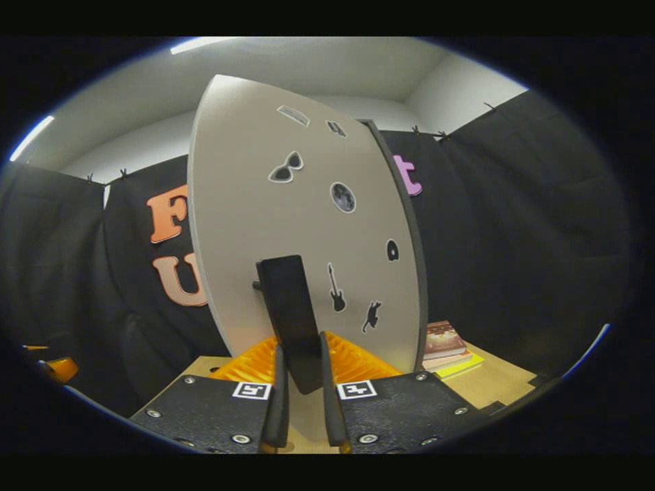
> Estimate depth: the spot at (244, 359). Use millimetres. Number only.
96
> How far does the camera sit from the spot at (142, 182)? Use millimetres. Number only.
854
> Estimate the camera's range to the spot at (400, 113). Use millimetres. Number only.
1683
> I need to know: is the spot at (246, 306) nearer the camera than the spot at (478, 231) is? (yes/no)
yes
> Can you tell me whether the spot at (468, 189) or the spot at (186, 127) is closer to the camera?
spot at (468, 189)
